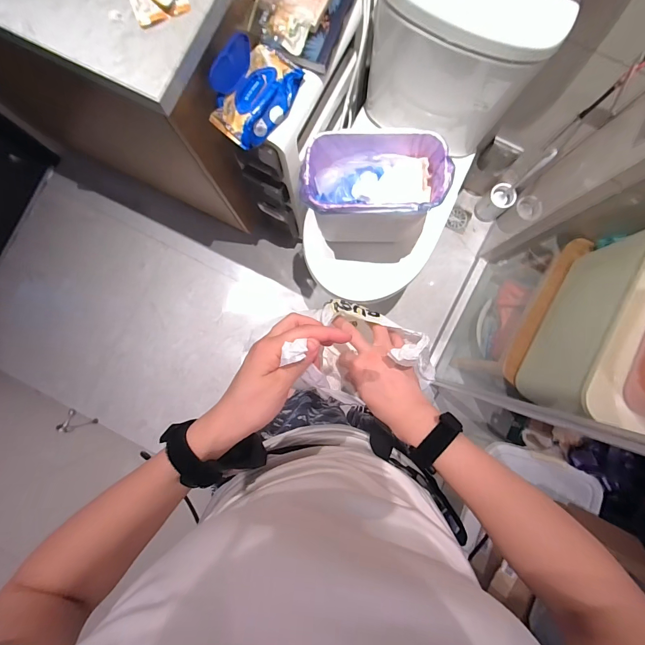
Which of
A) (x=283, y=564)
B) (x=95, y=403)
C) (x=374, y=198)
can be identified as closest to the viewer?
(x=283, y=564)

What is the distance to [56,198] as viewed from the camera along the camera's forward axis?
56.88 inches

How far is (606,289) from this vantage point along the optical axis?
72.2 centimetres

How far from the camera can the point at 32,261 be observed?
4.720 feet

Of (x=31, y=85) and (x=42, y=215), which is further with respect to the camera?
(x=42, y=215)

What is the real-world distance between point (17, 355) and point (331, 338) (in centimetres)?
172.0

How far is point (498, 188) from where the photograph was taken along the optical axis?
127.2 cm

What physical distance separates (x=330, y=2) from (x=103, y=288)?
4.336 ft

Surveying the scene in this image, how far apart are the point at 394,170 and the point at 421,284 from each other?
769mm

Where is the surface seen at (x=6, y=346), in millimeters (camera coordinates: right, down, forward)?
(-1362, 104, 1426)

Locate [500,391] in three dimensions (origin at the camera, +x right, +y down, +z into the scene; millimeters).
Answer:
(705, 274, 1338)

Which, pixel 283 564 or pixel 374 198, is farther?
pixel 374 198

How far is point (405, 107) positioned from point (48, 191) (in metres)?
1.500

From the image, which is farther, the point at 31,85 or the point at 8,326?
the point at 8,326

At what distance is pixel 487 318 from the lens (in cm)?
120.9

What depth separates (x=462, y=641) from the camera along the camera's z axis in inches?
6.50

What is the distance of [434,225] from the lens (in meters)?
0.921

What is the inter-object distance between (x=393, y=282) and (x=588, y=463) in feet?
2.632

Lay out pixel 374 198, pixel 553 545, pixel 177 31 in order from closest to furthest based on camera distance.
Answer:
pixel 553 545, pixel 177 31, pixel 374 198

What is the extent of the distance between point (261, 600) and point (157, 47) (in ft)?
2.462

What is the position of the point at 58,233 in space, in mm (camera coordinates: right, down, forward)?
(-1147, -385, 1451)

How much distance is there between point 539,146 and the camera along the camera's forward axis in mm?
1050

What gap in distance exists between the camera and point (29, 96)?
49.18 inches
